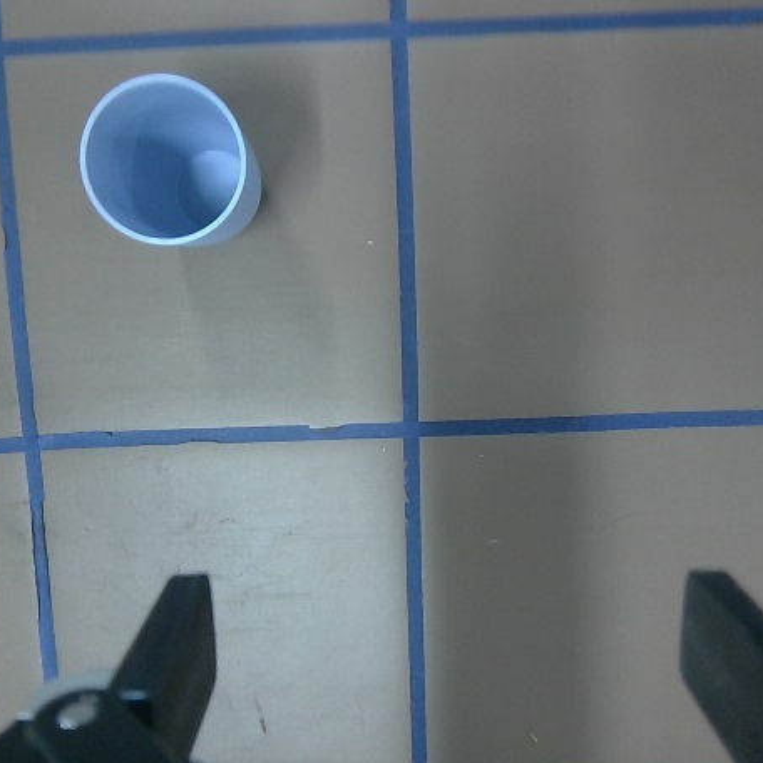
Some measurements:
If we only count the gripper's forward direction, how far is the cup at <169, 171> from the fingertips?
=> Roughly 13.3 in
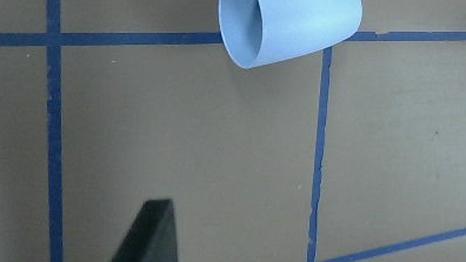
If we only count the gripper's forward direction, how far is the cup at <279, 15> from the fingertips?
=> Roughly 10.6 in
